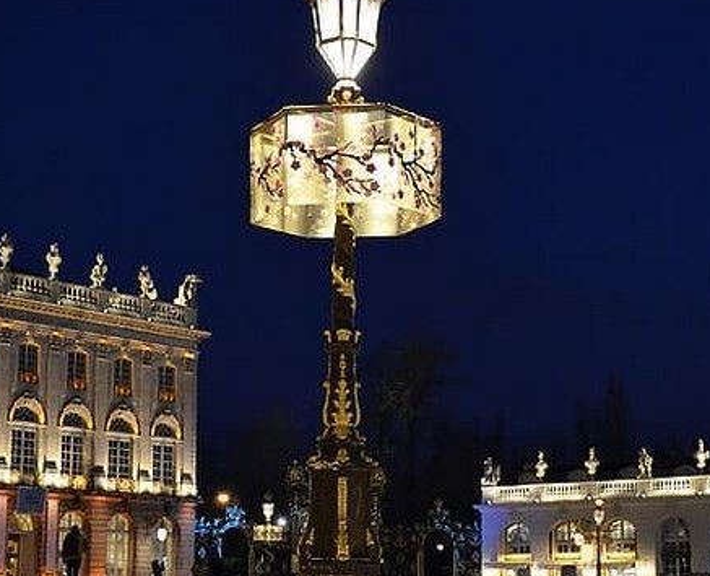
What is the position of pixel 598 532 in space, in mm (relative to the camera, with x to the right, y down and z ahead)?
(10347, 10386, 69450)

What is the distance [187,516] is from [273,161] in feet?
205

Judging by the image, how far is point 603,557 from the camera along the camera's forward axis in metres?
78.2

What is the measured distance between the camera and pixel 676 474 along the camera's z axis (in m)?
77.6

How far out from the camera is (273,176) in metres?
16.2

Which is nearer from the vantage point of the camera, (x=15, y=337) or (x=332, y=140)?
(x=332, y=140)

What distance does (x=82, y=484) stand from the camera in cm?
7218

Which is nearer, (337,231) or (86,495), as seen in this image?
(337,231)

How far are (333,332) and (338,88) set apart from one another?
95.9 inches

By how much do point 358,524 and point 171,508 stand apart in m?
62.0

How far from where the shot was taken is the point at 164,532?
7413cm

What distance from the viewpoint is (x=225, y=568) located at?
5860 cm

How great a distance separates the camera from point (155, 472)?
76.1 metres

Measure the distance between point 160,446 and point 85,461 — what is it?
4756mm

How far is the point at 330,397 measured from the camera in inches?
615

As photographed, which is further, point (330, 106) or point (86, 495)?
point (86, 495)

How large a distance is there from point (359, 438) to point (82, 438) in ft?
193

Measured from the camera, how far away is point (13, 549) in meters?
69.1

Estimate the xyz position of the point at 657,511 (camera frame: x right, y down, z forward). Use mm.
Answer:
(14227, 10523, 77088)

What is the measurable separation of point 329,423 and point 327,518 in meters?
0.93

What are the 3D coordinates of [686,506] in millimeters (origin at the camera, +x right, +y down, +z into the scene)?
(15300, 10093, 75617)
